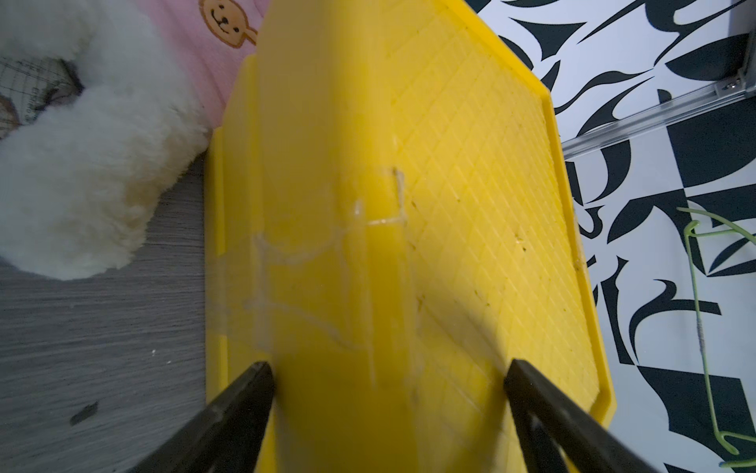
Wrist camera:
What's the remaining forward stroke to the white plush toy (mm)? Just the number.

77

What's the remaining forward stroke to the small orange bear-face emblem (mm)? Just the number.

160

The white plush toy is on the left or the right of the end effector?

left

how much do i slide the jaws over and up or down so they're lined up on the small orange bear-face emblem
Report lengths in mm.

left 110; up 128

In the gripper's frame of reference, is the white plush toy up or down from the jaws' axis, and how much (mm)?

up 53

